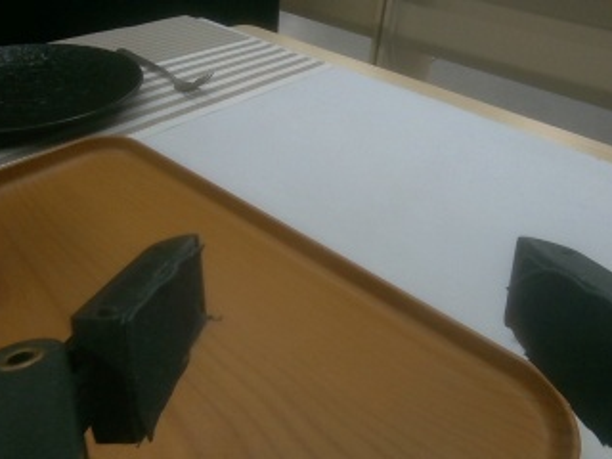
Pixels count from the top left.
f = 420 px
**Can you tell how far the fork located at (x=171, y=75) is from the camera?
(A) 16.4 cm (B) 27.3 cm (C) 9.8 cm (D) 45.4 cm**
(D)

**I want to know how far the spot at (x=238, y=125) is from the camera.
(A) 3.7 cm (B) 17.9 cm (C) 8.2 cm (D) 39.2 cm**
(D)

**What distance is the plate located at (x=6, y=87) from the camera at?
(A) 40.2 cm (B) 26.4 cm**
(A)

**I'd like the distance from the camera to the spot at (x=584, y=308).
(A) 3.0 cm (B) 7.3 cm (C) 4.7 cm**
(B)

**depth of the spot at (x=174, y=398)
(A) 28.5 cm (B) 12.7 cm (C) 8.5 cm (D) 19.1 cm**
(D)

**camera to the spot at (x=224, y=331) distance pls
(A) 43.4 cm (B) 22.0 cm**
(B)

**For this image, determine the depth of the spot at (x=125, y=234).
(A) 15.8 cm (B) 9.3 cm (C) 26.9 cm (D) 45.8 cm**
(C)

**How distant is the fork located at (x=171, y=75) from the plate located at (x=6, y=87)?
(A) 15.2 cm (B) 64.0 cm (C) 7.4 cm (D) 31.2 cm**
(A)

